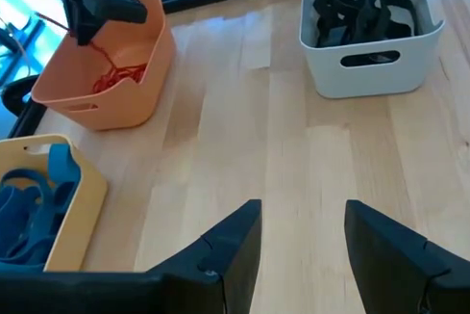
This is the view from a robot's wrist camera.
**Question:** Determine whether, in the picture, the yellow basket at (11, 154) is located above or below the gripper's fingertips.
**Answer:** Above

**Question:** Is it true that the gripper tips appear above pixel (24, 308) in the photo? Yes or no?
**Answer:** Yes

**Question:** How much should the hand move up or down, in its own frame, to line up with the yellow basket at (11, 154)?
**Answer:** Down: 6.0 cm

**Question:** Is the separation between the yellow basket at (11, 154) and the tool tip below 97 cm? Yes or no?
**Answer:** Yes

